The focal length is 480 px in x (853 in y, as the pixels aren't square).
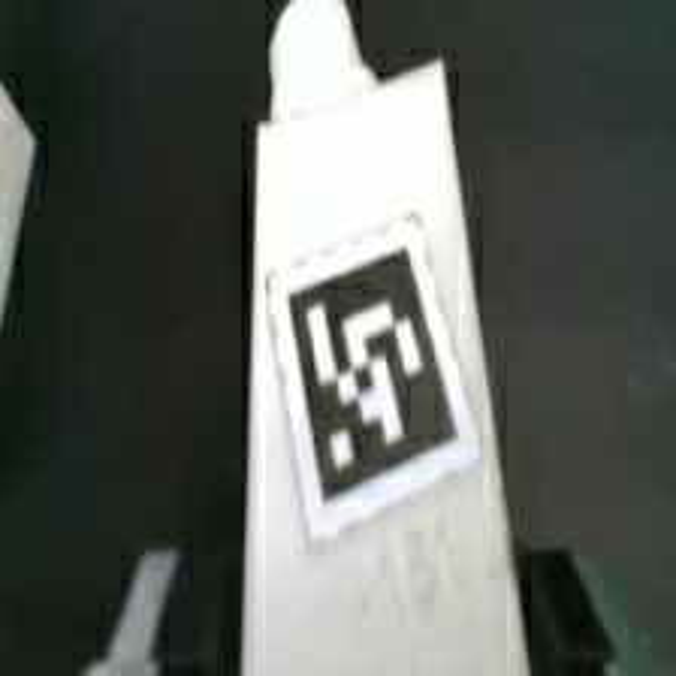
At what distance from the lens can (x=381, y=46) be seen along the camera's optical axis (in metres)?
0.143

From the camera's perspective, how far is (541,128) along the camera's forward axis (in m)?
0.135

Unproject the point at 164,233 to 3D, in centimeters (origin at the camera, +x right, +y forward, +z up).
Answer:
(-4.4, 11.8, 1.4)

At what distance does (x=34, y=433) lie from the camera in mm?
101

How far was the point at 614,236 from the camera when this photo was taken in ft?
0.408

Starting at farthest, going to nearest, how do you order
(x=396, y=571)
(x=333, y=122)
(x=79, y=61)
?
(x=79, y=61)
(x=333, y=122)
(x=396, y=571)

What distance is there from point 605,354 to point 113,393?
112 millimetres

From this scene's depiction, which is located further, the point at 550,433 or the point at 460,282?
the point at 550,433

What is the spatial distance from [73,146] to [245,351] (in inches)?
2.31

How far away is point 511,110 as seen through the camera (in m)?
0.137

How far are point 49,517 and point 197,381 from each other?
3.2 cm

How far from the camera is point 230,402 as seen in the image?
105mm

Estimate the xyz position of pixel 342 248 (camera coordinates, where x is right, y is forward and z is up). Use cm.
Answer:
(0.0, 7.6, 0.8)

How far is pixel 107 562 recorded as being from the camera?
0.306ft

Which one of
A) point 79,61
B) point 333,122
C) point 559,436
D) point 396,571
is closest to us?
point 396,571

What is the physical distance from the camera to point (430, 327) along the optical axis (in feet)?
0.238

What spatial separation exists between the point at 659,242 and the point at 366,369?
0.097 m

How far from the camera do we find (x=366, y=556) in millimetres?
61

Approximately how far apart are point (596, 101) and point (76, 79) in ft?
0.484

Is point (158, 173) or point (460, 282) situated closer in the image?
point (460, 282)

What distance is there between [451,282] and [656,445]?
64 millimetres

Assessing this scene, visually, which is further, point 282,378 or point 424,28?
point 424,28

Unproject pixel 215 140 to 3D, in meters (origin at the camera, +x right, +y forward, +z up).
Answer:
(-0.034, 0.128, 0.029)
